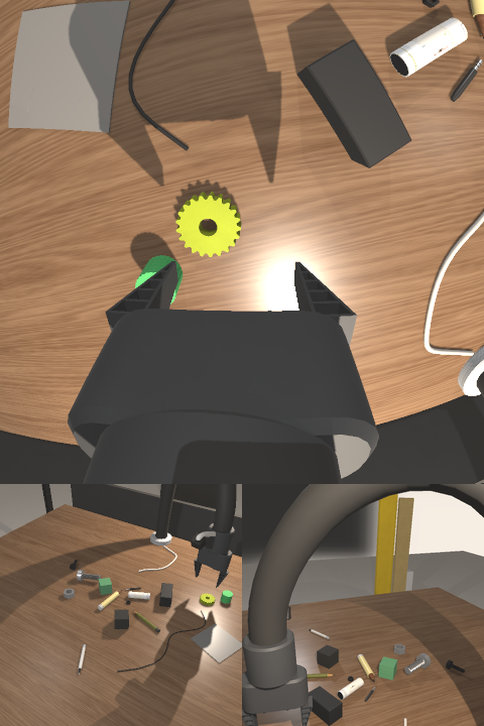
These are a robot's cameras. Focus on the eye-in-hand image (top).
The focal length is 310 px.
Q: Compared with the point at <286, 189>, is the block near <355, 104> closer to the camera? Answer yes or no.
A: Yes
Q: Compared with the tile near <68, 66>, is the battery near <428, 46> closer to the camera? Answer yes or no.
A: Yes
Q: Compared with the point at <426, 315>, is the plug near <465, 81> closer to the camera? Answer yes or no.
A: Yes
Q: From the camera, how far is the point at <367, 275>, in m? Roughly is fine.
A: Around 0.26 meters.
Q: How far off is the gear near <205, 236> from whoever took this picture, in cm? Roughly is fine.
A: I'd estimate 23 centimeters.
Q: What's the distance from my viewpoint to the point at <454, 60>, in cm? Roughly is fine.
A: Close to 18 centimeters.
